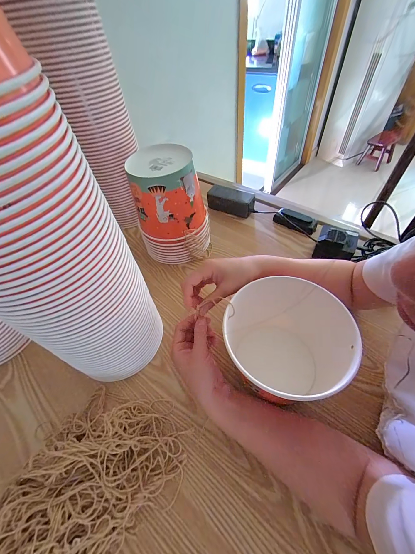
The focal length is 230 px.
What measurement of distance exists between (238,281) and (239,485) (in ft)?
0.880

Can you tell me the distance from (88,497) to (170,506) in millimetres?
100

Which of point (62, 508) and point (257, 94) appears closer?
point (62, 508)

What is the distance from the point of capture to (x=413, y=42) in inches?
69.18

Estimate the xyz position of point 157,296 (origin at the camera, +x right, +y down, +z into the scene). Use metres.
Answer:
(-0.107, 0.042, 0.488)

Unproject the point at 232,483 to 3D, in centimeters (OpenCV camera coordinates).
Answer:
(3.3, 27.1, 30.0)

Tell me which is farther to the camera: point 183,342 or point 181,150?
point 181,150

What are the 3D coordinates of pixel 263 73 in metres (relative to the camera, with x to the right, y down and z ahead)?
(0.419, -1.504, 1.693)

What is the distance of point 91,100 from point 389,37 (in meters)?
2.355

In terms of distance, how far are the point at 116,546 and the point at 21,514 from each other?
11.3 cm

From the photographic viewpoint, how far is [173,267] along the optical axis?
21.26 inches

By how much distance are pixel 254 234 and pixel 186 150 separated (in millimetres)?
258

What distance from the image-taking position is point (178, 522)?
0.919ft

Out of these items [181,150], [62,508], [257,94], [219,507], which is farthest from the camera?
[257,94]

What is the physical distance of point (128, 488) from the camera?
283 millimetres

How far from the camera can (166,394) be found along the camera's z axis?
0.368 meters

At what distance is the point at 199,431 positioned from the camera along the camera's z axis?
1.100ft

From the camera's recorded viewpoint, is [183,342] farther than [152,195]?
No

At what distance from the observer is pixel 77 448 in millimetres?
290

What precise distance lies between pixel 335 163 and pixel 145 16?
2.364 m

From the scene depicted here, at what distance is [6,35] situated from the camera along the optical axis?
0.148 meters

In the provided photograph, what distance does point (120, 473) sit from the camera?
0.290 m

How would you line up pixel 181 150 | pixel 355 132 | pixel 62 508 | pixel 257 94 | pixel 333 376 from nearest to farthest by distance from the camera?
pixel 62 508 < pixel 333 376 < pixel 181 150 < pixel 257 94 < pixel 355 132
